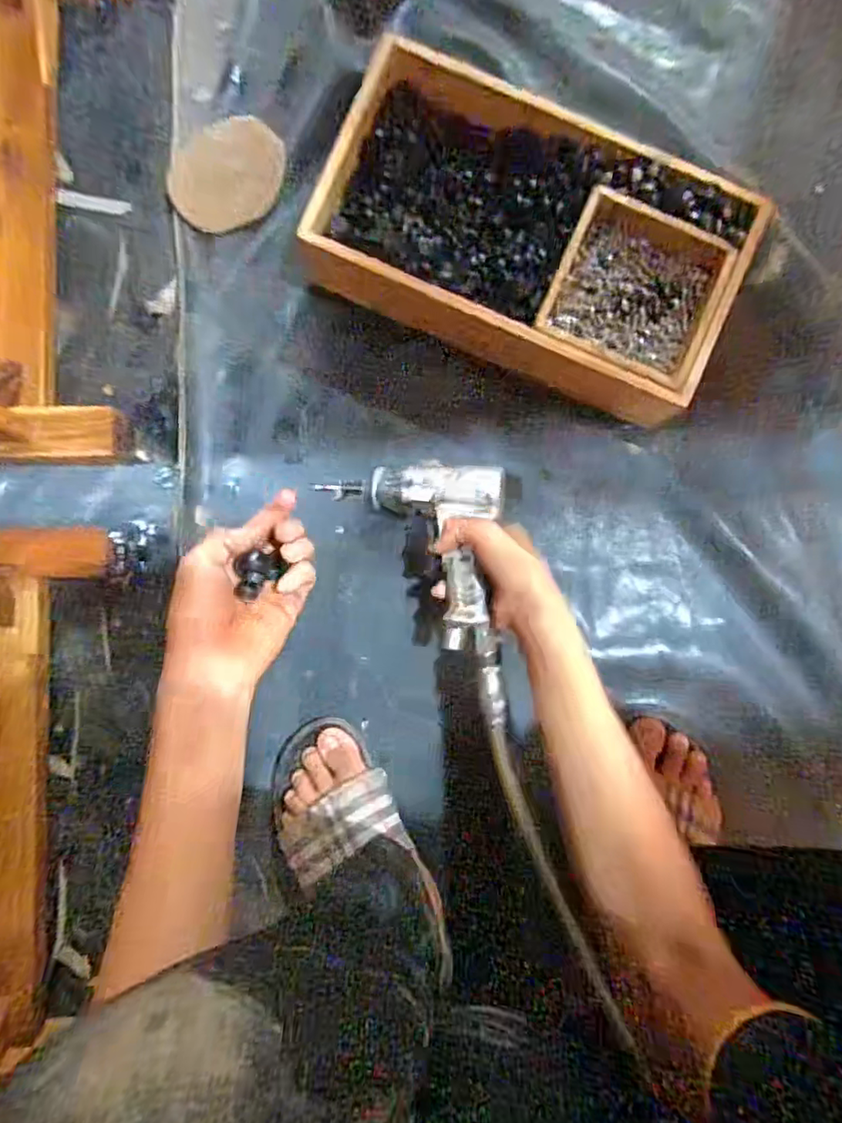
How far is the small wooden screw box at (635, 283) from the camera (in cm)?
52.3
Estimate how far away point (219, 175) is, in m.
0.551
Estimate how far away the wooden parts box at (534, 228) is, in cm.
54.1
